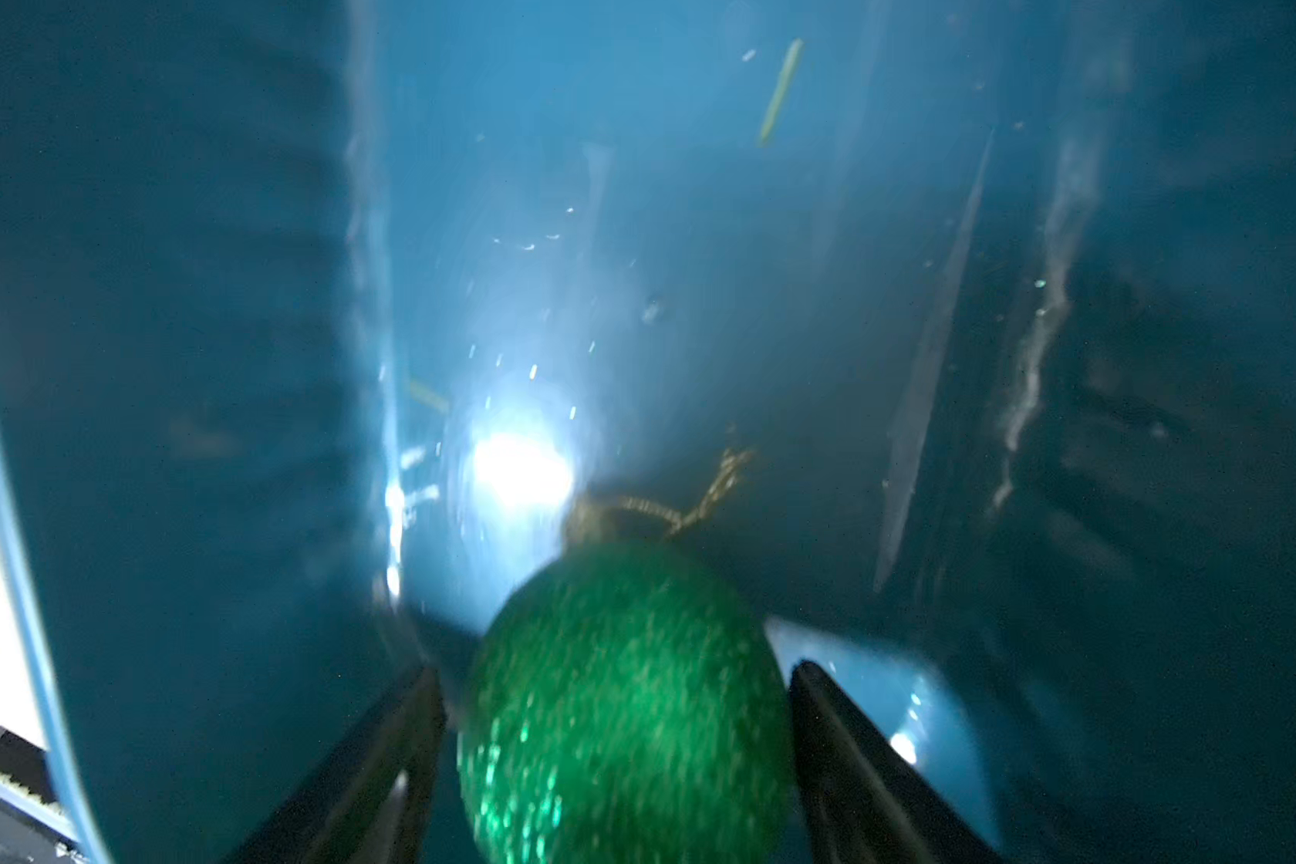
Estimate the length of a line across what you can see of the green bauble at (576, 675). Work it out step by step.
Physical size ~ 5.1 cm
Edges: (468, 686), (775, 656)
Size in pixels = sqrt((775 - 468)**2 + (686 - 656)**2) = 308 px
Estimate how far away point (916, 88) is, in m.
0.087
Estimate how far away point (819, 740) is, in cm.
7.8
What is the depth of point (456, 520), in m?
0.130
